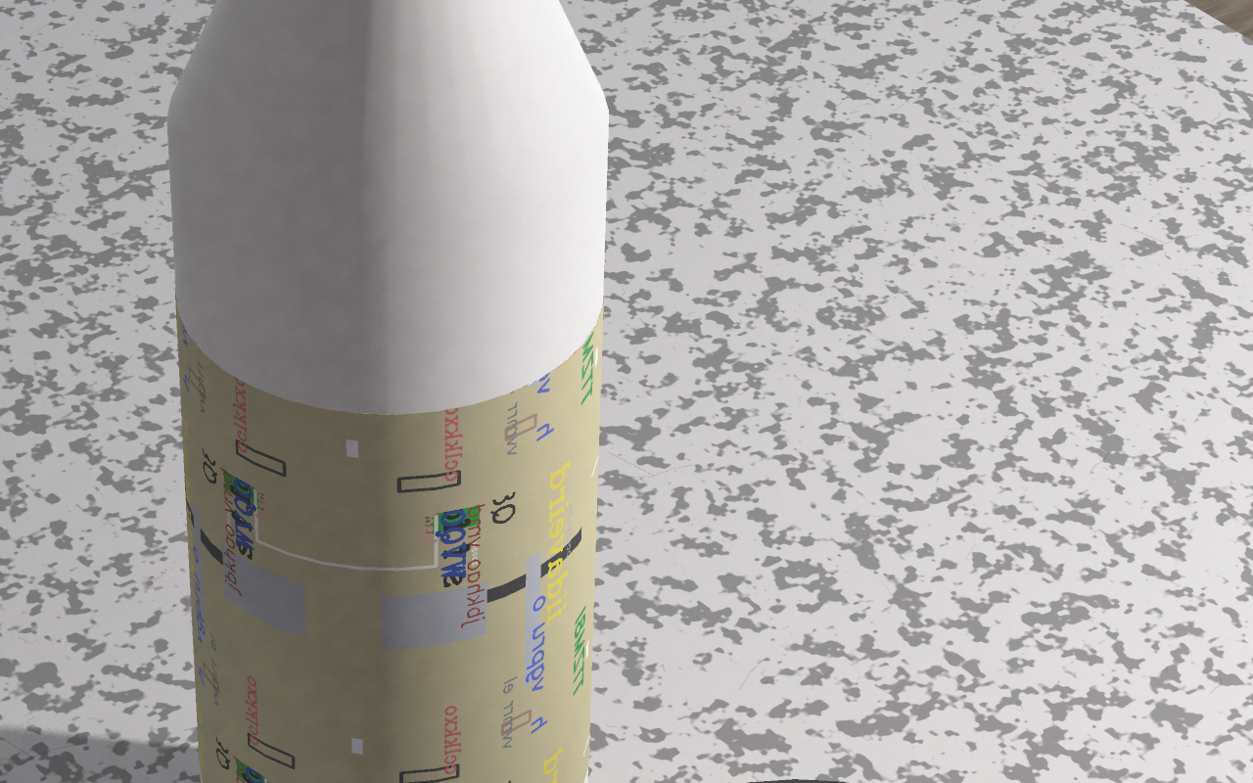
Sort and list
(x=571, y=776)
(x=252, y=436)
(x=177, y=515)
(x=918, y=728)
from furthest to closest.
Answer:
1. (x=177, y=515)
2. (x=918, y=728)
3. (x=571, y=776)
4. (x=252, y=436)

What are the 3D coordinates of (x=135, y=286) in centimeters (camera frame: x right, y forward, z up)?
(-12.1, 92.5, 2.6)

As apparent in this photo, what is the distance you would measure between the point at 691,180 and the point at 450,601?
1.065 ft

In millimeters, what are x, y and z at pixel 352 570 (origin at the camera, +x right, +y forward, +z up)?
(-48, 657, -31)

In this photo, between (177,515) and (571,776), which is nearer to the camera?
(571,776)

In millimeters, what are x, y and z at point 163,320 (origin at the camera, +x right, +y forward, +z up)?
(-113, 914, 17)

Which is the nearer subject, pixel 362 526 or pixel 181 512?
pixel 362 526

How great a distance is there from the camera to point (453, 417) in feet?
2.10

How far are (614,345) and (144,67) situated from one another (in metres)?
0.18

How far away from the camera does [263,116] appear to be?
2.020ft

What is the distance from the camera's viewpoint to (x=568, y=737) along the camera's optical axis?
707mm

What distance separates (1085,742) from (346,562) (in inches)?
8.28

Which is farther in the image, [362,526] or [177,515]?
[177,515]

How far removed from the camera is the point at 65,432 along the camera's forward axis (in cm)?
87.6

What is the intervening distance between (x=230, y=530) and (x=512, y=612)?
5.2 centimetres

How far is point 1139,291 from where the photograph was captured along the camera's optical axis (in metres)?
0.94

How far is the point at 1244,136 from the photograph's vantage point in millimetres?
996

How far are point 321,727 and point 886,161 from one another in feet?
1.14

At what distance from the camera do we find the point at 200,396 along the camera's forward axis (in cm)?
65.6

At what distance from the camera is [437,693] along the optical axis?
0.68 metres

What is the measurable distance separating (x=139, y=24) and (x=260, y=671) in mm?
383

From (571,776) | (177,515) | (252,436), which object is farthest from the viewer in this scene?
(177,515)

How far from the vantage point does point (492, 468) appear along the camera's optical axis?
0.65 meters
